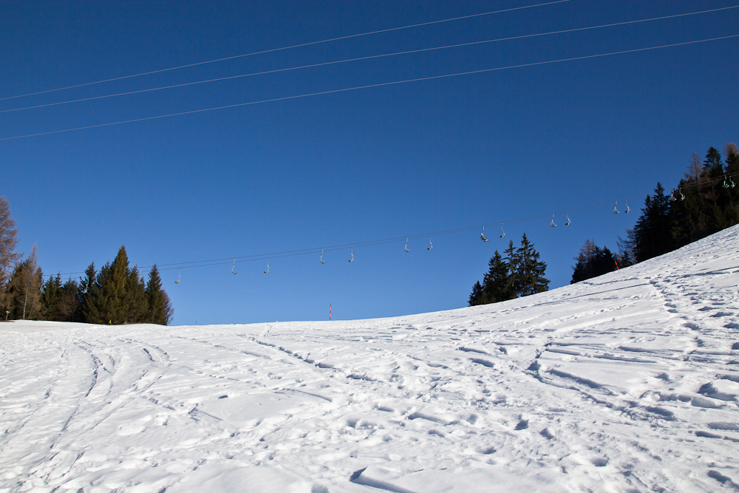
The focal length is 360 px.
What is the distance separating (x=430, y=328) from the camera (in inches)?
367

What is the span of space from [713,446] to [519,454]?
1150mm

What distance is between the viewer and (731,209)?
101ft

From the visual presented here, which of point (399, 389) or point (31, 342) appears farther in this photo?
point (31, 342)

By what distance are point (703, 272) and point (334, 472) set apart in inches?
456

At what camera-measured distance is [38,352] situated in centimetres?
951

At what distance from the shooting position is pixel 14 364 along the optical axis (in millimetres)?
7652

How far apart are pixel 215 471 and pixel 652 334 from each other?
18.9 feet

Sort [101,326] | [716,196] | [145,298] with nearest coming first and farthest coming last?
[101,326]
[716,196]
[145,298]

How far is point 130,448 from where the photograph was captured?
2.81 metres

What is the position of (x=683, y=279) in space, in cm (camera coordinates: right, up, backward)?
(811, -84, -942)

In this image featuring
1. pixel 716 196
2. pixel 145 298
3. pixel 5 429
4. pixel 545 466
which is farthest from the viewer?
pixel 145 298

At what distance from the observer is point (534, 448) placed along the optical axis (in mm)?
2391

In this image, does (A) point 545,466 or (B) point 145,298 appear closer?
(A) point 545,466

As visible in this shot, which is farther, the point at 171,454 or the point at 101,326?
the point at 101,326

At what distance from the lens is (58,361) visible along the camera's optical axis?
24.9 feet

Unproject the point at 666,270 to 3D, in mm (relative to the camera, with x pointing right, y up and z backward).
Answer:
(9305, -740, -11398)

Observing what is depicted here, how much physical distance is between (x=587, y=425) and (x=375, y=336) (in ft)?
20.6

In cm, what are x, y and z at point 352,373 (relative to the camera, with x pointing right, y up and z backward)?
(-22, -171, -491)

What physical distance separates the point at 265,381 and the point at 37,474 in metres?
2.47

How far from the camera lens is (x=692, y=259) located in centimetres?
1209

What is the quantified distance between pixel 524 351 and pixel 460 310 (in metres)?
7.75

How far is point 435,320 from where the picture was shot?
36.0 ft
